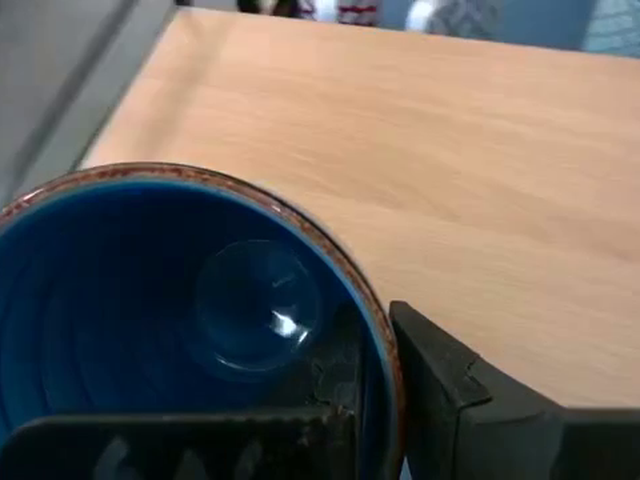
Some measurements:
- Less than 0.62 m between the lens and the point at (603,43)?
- yes
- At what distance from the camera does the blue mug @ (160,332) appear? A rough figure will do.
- 0.14 m
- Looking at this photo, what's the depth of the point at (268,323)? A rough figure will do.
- 0.14 m
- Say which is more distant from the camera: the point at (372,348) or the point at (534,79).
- the point at (534,79)
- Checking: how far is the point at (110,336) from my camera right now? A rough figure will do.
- 0.12 m
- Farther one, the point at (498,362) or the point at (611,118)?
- the point at (611,118)
